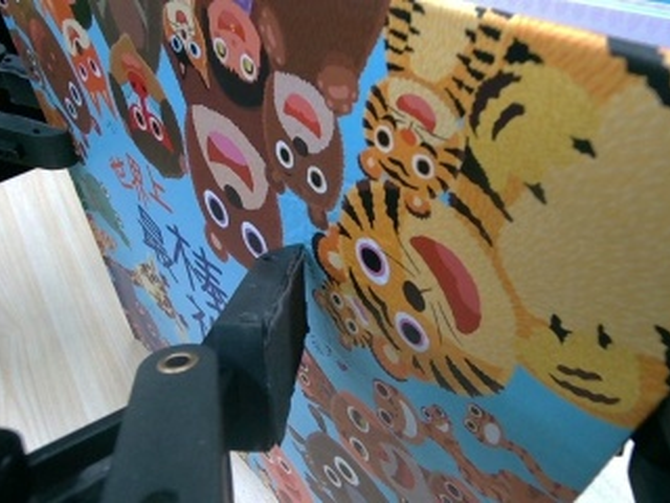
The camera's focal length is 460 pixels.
Operator: Camera distance of pixel (480, 298)? Measure in centimetres.
Robot: 6.8 cm
Operator: which of pixel (21, 118) and pixel (124, 36) does the camera see from farther away
Robot: pixel (21, 118)
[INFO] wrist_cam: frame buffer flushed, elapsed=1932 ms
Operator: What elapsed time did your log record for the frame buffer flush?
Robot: 1932 ms
Operator: camera to the cover at pixel (553, 210) distance pls
Measure in centimetres.
Robot: 5.3 cm
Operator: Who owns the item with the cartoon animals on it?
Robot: I can't tell from the photo who owns it.
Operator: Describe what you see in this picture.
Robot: Black gripper parts are in front of a colourful illustrated surface, seen upside down, with cartoon tigers, bears and other animals on a blue background, and a pale wood-grain surface shows at the left.
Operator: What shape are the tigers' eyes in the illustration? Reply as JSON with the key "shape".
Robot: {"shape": "round"}
